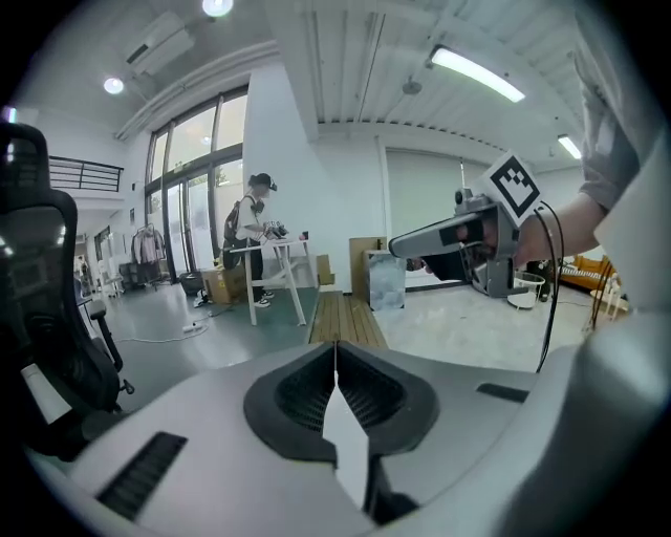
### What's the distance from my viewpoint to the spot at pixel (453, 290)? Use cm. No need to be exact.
254cm

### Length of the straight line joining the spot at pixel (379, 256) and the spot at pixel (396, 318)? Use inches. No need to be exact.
32in

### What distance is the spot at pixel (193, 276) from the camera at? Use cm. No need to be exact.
210cm

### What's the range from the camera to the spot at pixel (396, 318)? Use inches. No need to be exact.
74in

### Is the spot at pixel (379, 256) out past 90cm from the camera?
Yes

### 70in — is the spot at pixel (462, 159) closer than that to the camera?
No

